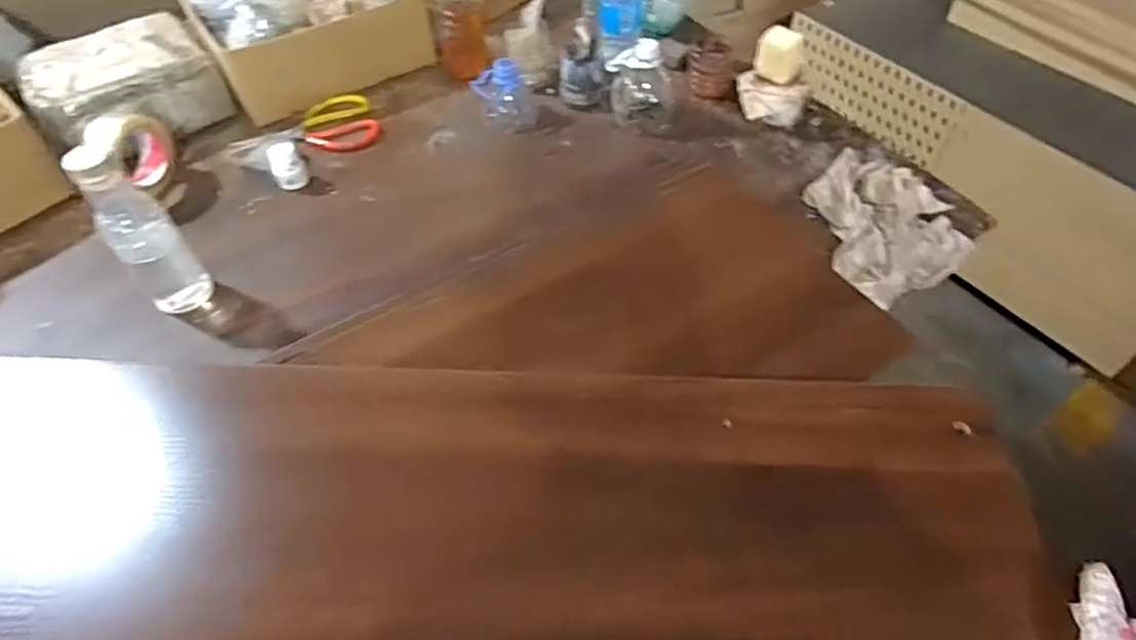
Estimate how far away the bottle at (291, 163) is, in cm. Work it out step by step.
Edge pixels: (283, 141), (293, 191)
Real size ≈ 7.0 cm
Size in pixels = √((293 − 283)² + (191 − 141)²) = 51 px
Focal length ≈ 670 px
Distance = focal length × real size ÷ size in pixels = 670 × 7.0 ÷ 51 = 92.0 cm
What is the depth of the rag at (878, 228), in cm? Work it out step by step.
Edge pixels: (827, 166), (944, 280)
Real size ≈ 21.2 cm
Size in pixels = √((944 − 827)² + (280 − 166)²) = 163 px
Distance = focal length × real size ÷ size in pixels = 670 × 21.2 ÷ 163 = 87.1 cm
